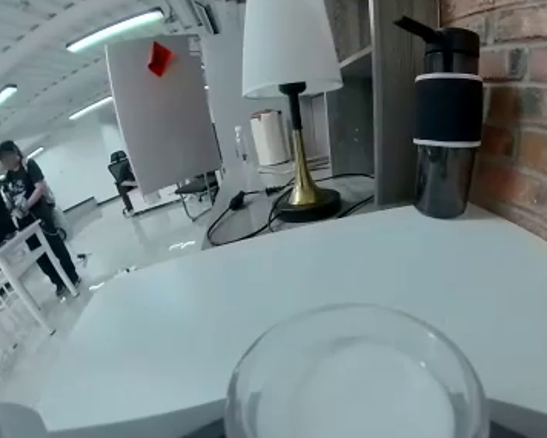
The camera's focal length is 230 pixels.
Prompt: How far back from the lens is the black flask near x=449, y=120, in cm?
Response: About 23.2 cm.

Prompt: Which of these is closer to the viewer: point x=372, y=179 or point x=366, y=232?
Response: Point x=366, y=232.

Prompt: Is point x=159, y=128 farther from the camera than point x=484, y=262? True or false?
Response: True.

